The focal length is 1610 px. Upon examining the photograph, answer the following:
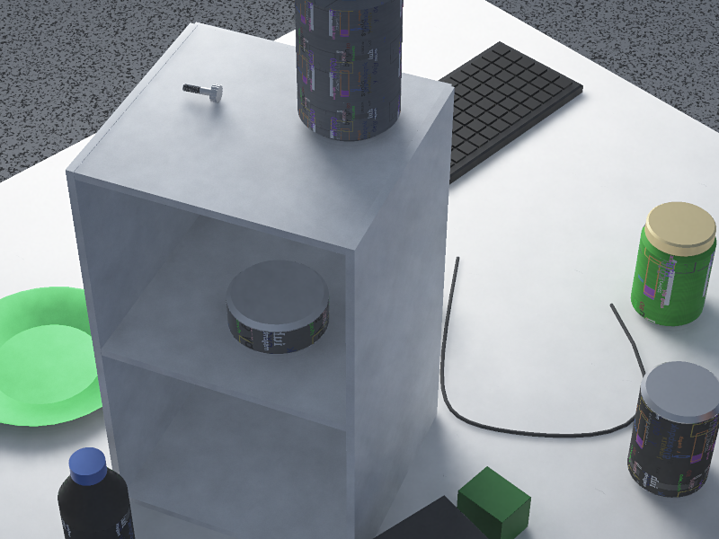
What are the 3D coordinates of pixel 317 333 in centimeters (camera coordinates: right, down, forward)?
(-3.4, 5.3, 132.3)

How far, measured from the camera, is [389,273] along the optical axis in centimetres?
124.0

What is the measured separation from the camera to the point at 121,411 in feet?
4.600

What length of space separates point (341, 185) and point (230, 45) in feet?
0.656

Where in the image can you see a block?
[494, 505]

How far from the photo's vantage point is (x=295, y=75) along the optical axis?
1286mm

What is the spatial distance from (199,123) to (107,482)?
311 millimetres

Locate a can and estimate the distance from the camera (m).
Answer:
[278,307], 1.313 m

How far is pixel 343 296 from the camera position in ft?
4.507

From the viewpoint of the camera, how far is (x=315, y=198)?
3.859ft

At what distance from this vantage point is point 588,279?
1.675 m

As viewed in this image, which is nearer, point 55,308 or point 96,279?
point 96,279

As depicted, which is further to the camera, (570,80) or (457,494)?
(570,80)

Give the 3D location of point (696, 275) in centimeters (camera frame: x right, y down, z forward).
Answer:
(32.8, 0.6, 157.3)

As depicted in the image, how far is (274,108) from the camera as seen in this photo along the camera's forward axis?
1.255 metres

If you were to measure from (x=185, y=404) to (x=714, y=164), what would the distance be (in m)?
0.676

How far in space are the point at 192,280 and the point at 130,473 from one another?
0.656ft

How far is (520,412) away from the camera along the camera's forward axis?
1540 mm

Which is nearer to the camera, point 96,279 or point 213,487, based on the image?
point 96,279
